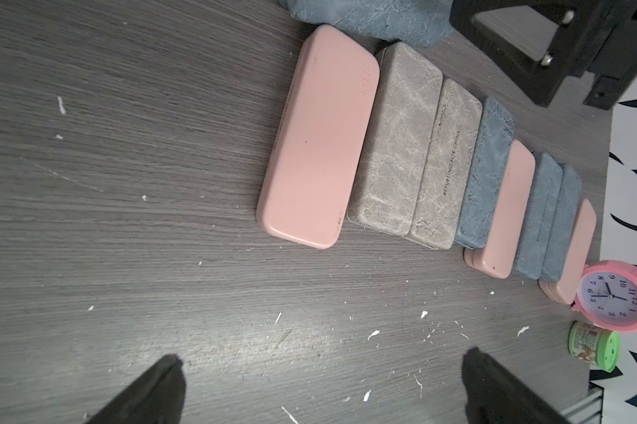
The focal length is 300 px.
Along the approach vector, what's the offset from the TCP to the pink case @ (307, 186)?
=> To be level with the pink case @ (307, 186), the gripper must still advance 5.6 inches.
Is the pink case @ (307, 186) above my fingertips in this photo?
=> Yes.
